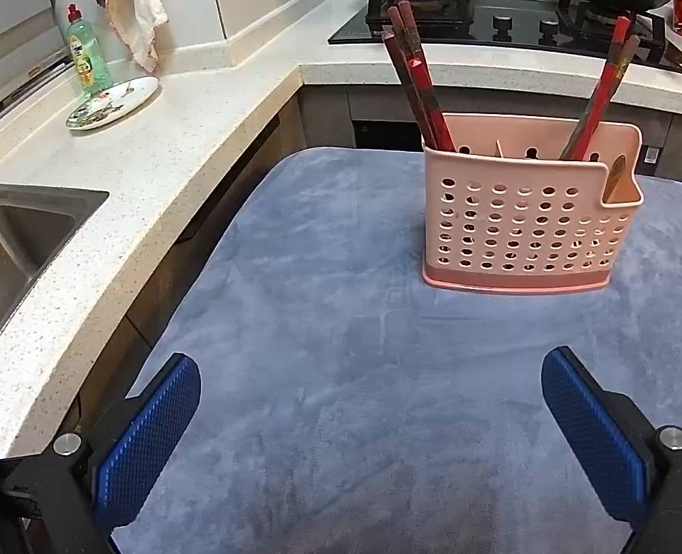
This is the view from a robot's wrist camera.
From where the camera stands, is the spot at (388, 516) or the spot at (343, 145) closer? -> The spot at (388, 516)
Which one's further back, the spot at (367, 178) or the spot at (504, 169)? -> The spot at (367, 178)
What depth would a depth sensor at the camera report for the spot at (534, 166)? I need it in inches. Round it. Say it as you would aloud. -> Ten inches
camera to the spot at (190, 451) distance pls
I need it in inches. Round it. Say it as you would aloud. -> Twelve inches
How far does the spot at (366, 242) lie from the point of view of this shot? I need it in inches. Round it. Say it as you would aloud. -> Seventeen inches
